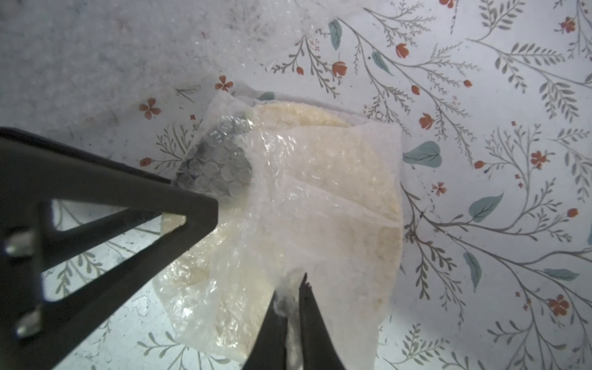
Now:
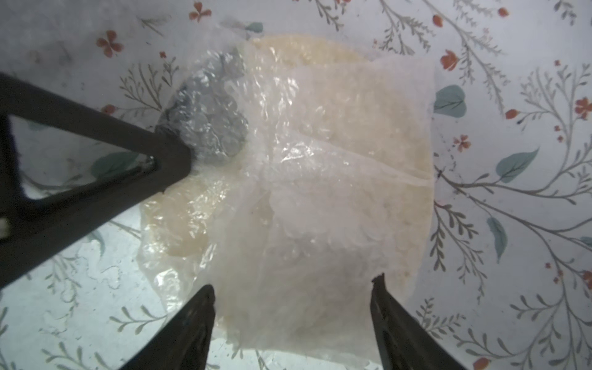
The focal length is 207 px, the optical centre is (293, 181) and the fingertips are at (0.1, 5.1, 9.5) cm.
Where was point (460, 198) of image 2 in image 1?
[440, 235]
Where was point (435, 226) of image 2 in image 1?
[419, 259]
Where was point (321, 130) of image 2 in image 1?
[314, 177]
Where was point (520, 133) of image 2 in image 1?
[487, 180]
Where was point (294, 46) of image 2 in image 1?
[291, 111]
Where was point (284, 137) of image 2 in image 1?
[283, 182]
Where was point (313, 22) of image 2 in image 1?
[315, 91]
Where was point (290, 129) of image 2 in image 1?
[288, 175]
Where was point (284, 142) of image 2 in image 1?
[282, 186]
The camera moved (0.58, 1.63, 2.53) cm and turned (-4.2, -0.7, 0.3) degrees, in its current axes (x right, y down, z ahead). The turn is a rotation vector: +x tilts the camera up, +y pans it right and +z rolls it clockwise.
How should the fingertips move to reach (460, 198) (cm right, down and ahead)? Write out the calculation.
Same point in image 1: (440, 235)
Lens distortion: small, but non-square pixels can throw off triangulation
Depth by eye ~ 13.4 cm
Right of the camera = (x - centre x) * depth / focal length = (460 - 293) * 13.4 / 207 = 10.8 cm
Down from the camera = (y - centre y) * depth / focal length = (198 - 181) * 13.4 / 207 = 1.1 cm
Offset = (right, down, depth) - fingertips = (10.8, 1.1, 13.4) - (0.1, 5.1, 9.5) = (10.7, -4.0, 3.9) cm
If I closed now, would that point be between the fingertips? no
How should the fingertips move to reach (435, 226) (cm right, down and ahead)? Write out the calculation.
Same point in image 1: (419, 259)
Lens distortion: small, but non-square pixels can throw off triangulation
Depth by eye ~ 13.3 cm
Right of the camera ~ 9.1 cm
Down from the camera ~ 2.7 cm
Offset = (right, down, depth) - fingertips = (9.1, 2.7, 13.3) - (0.1, 5.1, 9.5) = (9.0, -2.4, 3.8) cm
If I closed now, would that point be between the fingertips? no
